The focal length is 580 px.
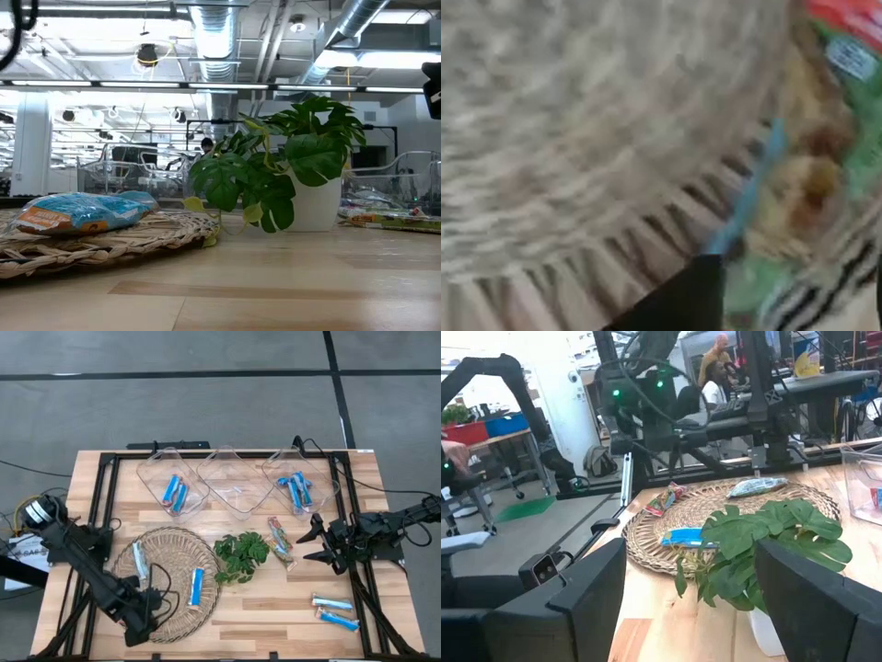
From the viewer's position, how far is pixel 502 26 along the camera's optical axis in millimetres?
158

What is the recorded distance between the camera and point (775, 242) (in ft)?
0.51

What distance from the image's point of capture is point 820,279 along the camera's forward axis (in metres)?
0.19

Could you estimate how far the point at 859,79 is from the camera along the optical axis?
0.14 metres

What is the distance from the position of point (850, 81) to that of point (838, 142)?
1.6 centimetres

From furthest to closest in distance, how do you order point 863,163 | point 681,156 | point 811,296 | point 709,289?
point 811,296 → point 681,156 → point 863,163 → point 709,289

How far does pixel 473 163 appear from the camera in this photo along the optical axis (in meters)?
0.17

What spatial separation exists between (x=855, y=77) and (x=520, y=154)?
9.6 centimetres

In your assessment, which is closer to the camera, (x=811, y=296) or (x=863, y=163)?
(x=863, y=163)

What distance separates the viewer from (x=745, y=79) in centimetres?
16.2

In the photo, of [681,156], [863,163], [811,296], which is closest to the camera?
[863,163]

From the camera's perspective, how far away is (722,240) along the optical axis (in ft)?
0.56

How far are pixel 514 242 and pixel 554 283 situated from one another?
0.060 feet

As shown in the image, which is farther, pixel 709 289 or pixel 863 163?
pixel 863 163

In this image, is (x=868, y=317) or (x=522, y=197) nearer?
(x=522, y=197)

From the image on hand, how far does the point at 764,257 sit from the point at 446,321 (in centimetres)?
10.6

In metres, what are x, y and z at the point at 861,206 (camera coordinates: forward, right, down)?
(0.175, 0.063, 0.013)

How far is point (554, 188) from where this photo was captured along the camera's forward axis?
17.7 centimetres

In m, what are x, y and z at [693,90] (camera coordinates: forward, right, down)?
(0.164, 0.010, -0.021)

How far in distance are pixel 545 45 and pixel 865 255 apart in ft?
0.39

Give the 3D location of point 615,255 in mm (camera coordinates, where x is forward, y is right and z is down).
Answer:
(185, -14, 28)

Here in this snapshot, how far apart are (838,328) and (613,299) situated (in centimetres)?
8.4

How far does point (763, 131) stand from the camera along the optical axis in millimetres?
167
